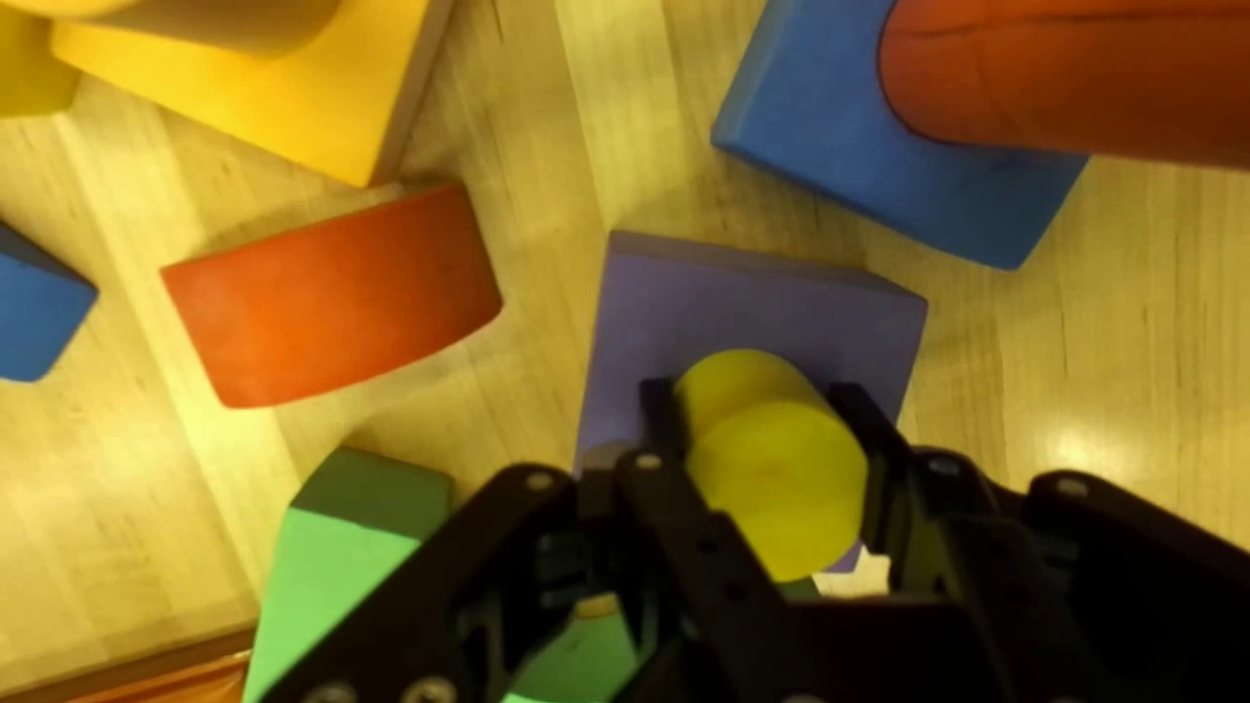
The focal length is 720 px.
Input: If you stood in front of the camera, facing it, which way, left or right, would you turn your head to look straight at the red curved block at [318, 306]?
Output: right
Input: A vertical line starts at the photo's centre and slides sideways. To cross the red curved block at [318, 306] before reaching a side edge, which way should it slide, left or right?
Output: left
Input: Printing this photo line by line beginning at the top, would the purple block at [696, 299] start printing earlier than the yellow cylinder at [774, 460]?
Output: yes
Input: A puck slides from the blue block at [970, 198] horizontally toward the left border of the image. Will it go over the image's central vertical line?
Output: yes
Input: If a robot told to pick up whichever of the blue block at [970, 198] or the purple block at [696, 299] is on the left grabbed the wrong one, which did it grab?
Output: the blue block
